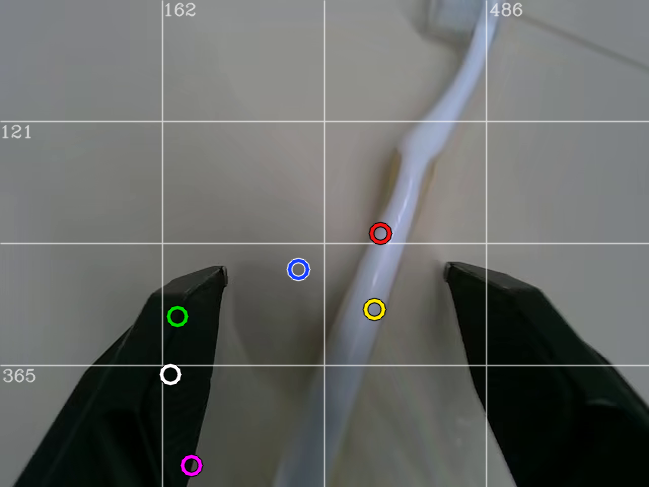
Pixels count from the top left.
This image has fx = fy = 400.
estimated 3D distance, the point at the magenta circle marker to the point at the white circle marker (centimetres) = 2
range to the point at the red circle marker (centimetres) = 10
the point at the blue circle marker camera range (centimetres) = 10
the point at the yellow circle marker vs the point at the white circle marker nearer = point at the white circle marker
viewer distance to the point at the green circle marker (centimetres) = 7
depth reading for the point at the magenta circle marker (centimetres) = 7
